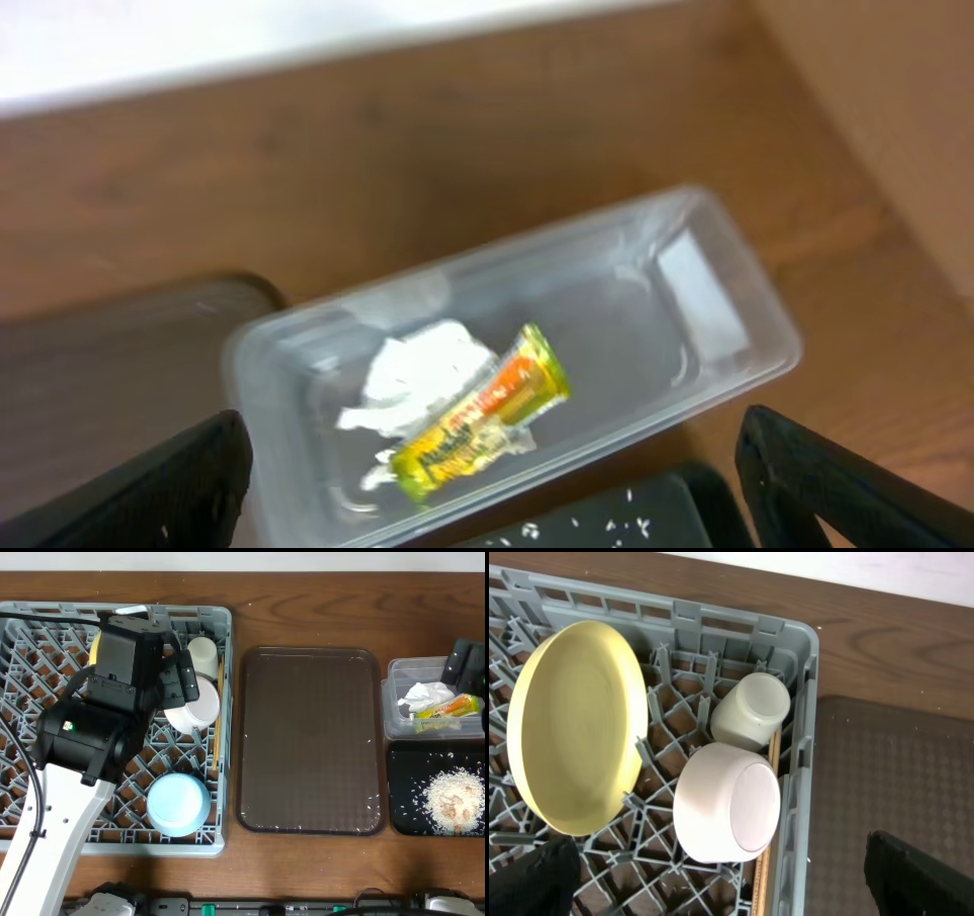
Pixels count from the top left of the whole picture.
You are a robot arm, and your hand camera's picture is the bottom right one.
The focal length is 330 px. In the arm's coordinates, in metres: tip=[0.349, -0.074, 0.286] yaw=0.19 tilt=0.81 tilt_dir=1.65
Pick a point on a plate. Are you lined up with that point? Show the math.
Plate: pixel (575, 725)
Going straight down, the gripper lands at: (688, 852)
Offset right in the picture ≈ -0.107 m
Offset up in the picture ≈ 0.105 m
Picture right, in the arm's axes = (cos(yaw), sin(yaw)) = (cos(0.19), sin(0.19)) = (0.982, 0.189)
Picture up, in the arm's axes = (-sin(yaw), cos(yaw)) = (-0.189, 0.982)
Move = offset right × picture right + offset up × picture up = -0.107 × (0.982, 0.189) + 0.105 × (-0.189, 0.982) = (-0.125, 0.083) m
Goal = tip + move = (0.349, -0.074) + (-0.125, 0.083) = (0.224, 0.009) m
Distance to move = √((-0.125)² + 0.083²) = 0.150 m
Lined up (within 0.02 m)? 0.150 ≥ 0.02, so no
